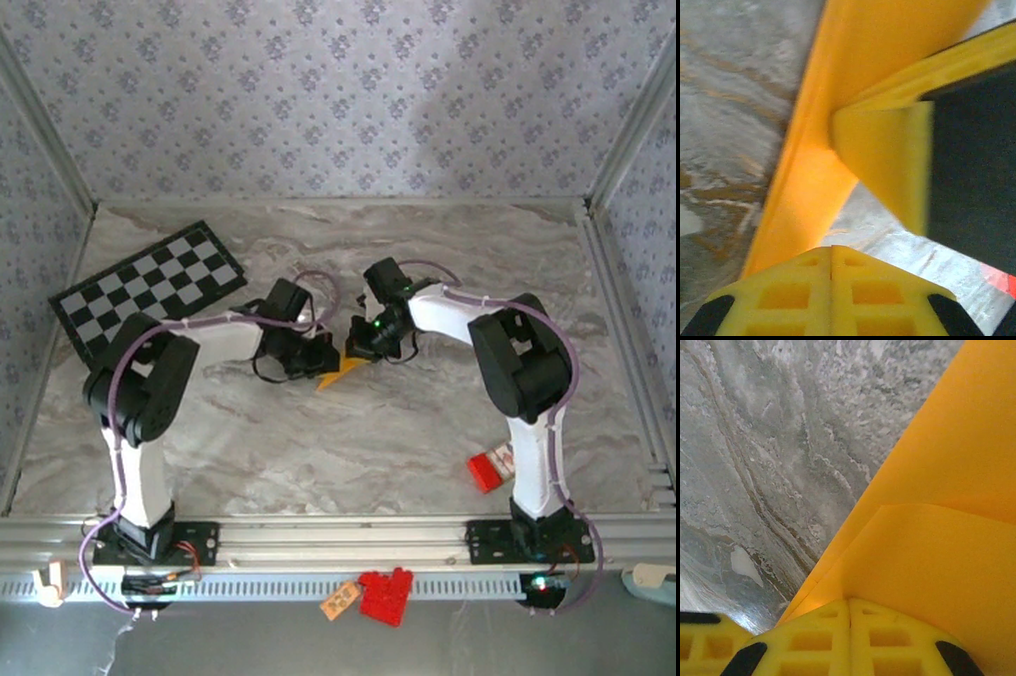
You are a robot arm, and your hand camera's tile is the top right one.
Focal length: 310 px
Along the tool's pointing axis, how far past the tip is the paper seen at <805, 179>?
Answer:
0.5 in.
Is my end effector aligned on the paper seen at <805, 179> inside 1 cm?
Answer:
no
